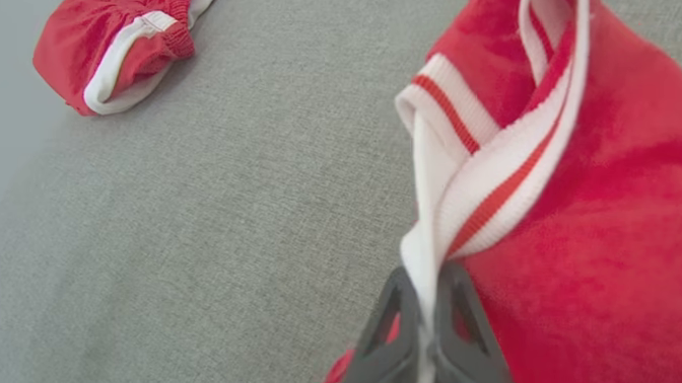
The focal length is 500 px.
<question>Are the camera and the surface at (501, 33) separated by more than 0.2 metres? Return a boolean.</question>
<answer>false</answer>
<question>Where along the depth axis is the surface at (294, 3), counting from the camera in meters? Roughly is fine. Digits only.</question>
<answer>0.36</answer>
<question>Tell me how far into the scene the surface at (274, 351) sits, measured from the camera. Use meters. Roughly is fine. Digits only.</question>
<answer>0.20</answer>
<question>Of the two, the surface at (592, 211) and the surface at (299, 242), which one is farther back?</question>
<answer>surface at (299, 242)</answer>
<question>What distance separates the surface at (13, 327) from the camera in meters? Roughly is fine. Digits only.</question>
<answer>0.34</answer>
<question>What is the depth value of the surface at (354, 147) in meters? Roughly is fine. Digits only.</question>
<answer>0.23</answer>
